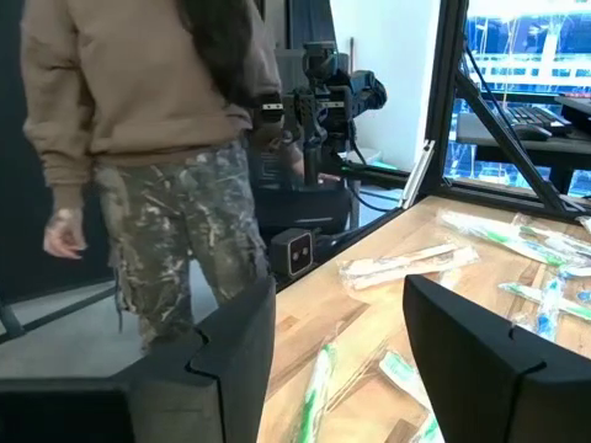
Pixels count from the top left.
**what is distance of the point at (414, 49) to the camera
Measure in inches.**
130.1in

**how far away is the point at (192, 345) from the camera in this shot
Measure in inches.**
2.7in

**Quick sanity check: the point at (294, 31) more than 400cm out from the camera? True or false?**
False

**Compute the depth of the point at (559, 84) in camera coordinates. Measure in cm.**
310.6cm

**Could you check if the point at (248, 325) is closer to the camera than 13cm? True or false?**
True

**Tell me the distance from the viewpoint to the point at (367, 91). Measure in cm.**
97.1cm

